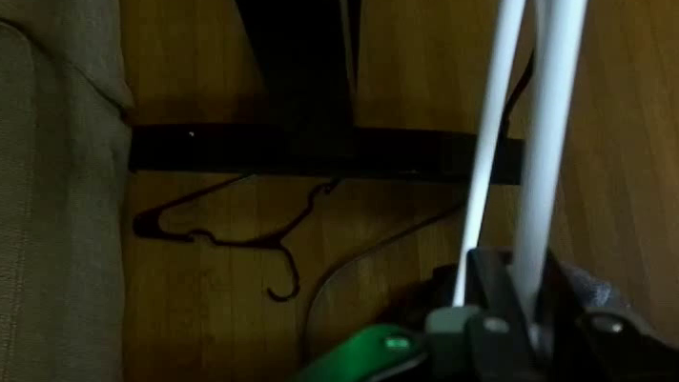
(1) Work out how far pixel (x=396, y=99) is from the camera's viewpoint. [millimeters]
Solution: Roughly 1249 mm
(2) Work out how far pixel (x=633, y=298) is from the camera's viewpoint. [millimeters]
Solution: Roughly 1116 mm
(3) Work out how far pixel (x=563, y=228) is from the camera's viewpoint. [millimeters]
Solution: Roughly 1156 mm
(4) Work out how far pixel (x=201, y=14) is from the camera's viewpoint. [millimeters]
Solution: Roughly 1301 mm
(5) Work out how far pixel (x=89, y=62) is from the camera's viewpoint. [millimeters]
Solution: Roughly 1061 mm
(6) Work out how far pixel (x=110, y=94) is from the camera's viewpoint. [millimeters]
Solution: Roughly 1152 mm
